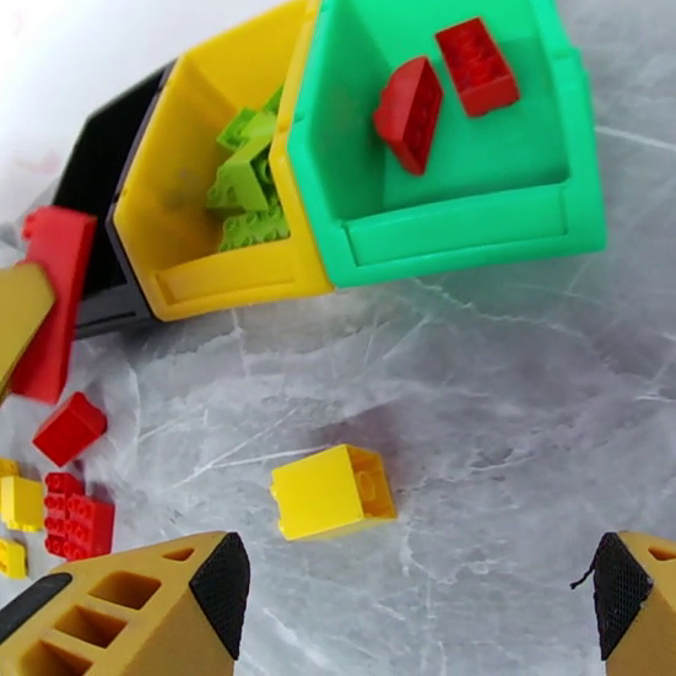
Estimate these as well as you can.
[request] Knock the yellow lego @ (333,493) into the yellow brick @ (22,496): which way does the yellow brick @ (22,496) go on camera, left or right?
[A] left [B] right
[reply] A
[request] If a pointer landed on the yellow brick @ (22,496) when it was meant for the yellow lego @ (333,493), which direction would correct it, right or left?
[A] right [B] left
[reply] A
